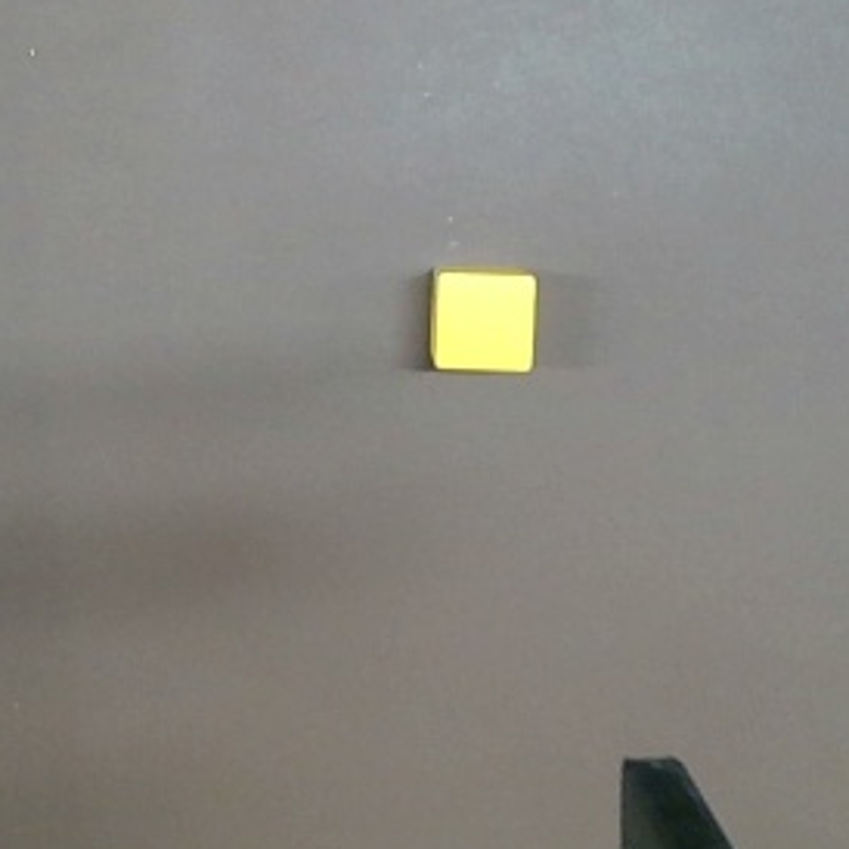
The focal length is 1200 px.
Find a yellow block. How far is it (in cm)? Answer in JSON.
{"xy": [481, 308], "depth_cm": 63.3}
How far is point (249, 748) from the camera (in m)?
0.707
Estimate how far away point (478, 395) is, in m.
0.674
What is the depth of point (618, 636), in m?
0.690
